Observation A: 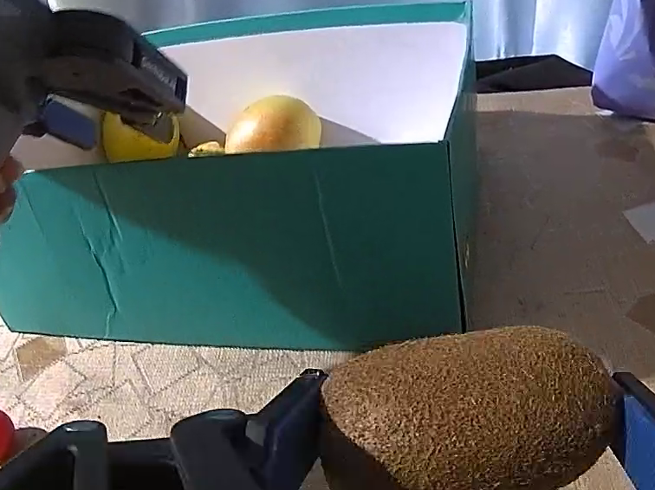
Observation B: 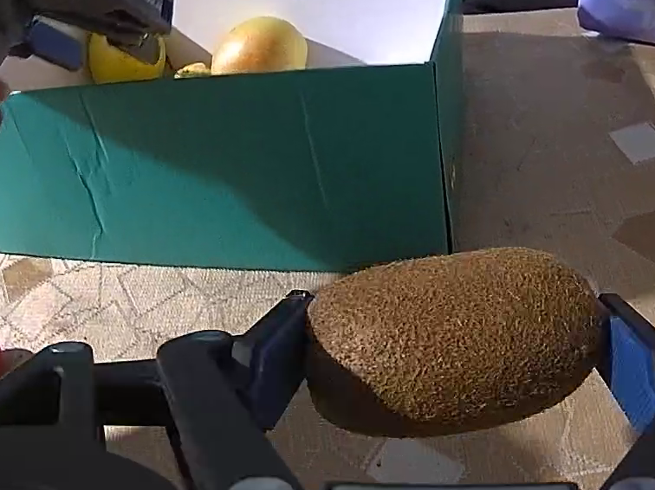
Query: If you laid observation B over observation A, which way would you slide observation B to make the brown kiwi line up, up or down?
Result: down
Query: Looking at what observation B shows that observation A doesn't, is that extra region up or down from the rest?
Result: down
